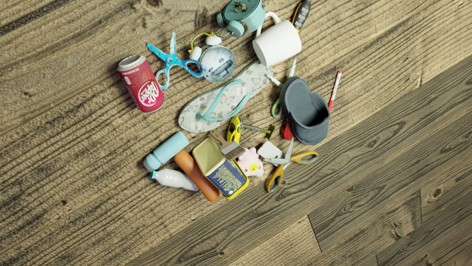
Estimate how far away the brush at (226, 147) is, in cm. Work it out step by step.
Opposite edges: (211, 130), (235, 159)
Real span parallel to the image plane ≈ 9.1 cm
Span in pixels = √((235 − 211)² + (159 − 130)²) = 38 px
Focal length ≈ 340 px
Depth = focal length × real span / span in pixels = 340 × 9.1 / 38 = 81.4 cm
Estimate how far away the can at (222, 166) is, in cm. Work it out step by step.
Opposite edges: (197, 145), (240, 192)
Real span parallel to the image plane ≈ 16.1 cm
Span in pixels = √((240 − 197)² + (192 − 145)²) = 64 px
Depth = focal length × real span / span in pixels = 340 × 16.1 / 64 = 85.5 cm
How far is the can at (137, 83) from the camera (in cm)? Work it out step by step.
Opposite edges: (127, 56), (155, 111)
Real span parallel to the image plane ≈ 12.8 cm
Span in pixels = √((155 − 127)² + (111 − 56)²) = 62 px
Depth = focal length × real span / span in pixels = 340 × 12.8 / 62 = 70.2 cm
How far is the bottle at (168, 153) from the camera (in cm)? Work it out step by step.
Opposite edges: (145, 167), (185, 136)
Real span parallel to the image plane ≈ 12.5 cm
Span in pixels = √((185 − 145)² + (167 − 136)²) = 51 px
Depth = focal length × real span / span in pixels = 340 × 12.5 / 51 = 83.3 cm
